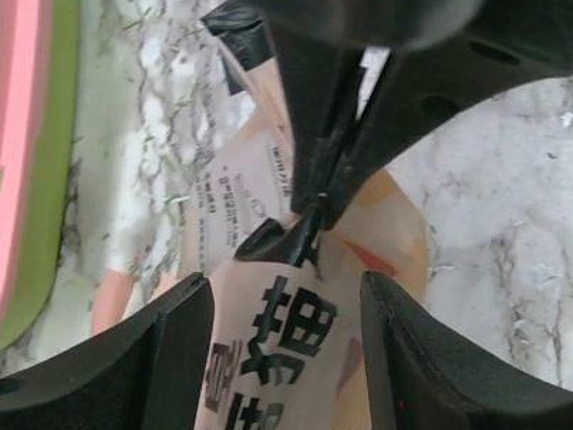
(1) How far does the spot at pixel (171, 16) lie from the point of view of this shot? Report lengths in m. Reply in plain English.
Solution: The spot at pixel (171, 16) appears at a camera distance of 0.372m.
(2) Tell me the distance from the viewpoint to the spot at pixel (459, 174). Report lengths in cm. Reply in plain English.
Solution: The distance between the lens and the spot at pixel (459, 174) is 31.4cm.
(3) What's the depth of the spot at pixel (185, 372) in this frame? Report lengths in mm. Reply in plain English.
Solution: The estimated depth of the spot at pixel (185, 372) from the camera is 114mm.
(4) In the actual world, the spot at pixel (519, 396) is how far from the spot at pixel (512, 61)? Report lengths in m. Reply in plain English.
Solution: Straight-line distance, the spot at pixel (519, 396) to the spot at pixel (512, 61): 0.051m.
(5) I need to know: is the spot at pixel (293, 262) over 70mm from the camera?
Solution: yes
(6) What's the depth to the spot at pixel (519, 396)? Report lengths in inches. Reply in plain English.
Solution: Relative to the camera, the spot at pixel (519, 396) sits at a depth of 2.7in.
